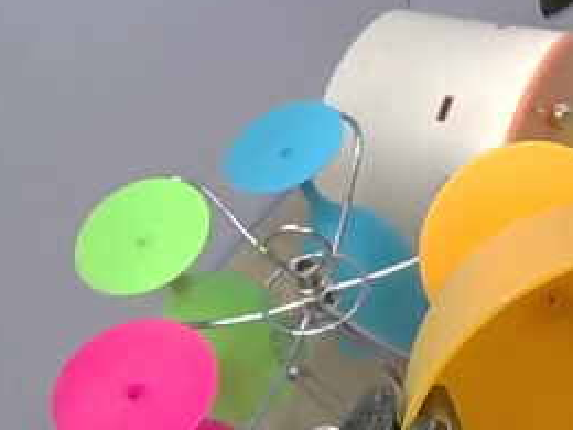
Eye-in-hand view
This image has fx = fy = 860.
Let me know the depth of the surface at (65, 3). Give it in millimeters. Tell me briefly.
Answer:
That's 735 mm.
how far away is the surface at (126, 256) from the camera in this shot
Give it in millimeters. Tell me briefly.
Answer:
481 mm, roughly.
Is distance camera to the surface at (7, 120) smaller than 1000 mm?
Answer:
Yes
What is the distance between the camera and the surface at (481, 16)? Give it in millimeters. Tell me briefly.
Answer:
Approximately 1041 mm.
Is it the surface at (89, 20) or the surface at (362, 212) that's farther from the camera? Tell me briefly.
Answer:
The surface at (89, 20).
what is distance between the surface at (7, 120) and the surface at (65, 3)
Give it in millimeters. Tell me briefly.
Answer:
Somewhere around 103 mm.
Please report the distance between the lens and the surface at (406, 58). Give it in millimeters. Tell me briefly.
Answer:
About 700 mm from the camera.
